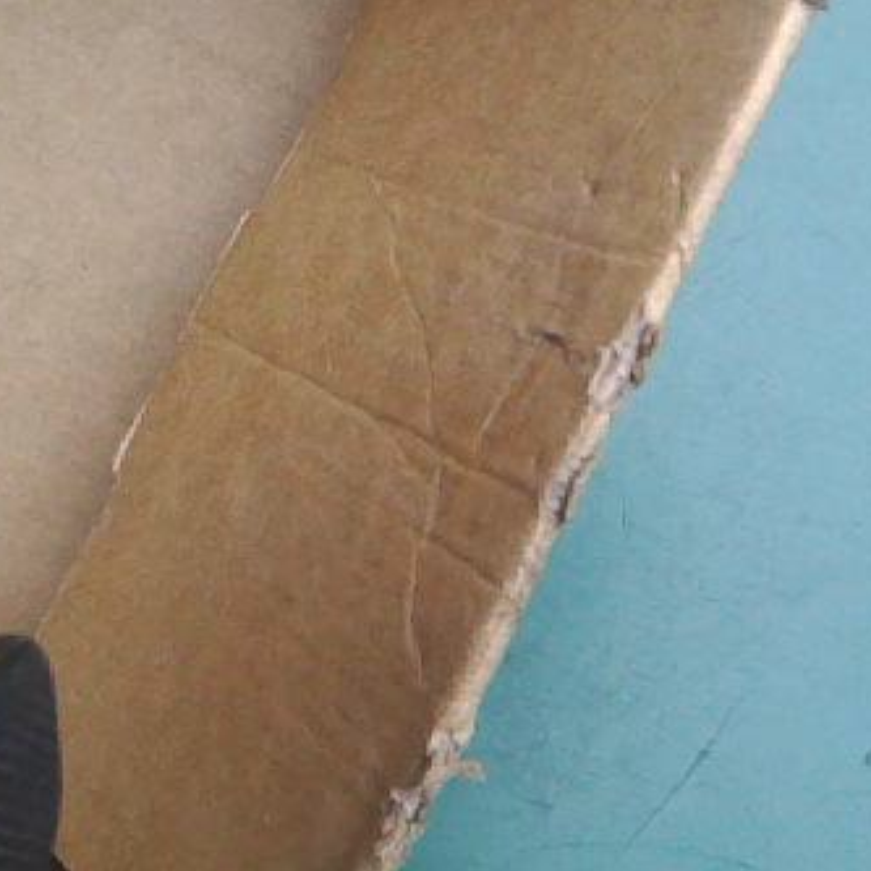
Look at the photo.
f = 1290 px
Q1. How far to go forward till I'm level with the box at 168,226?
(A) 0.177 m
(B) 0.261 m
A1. (A)

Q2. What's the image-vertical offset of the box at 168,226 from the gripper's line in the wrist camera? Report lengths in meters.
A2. up: 0.007 m

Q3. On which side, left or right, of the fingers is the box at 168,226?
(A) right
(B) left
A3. (B)

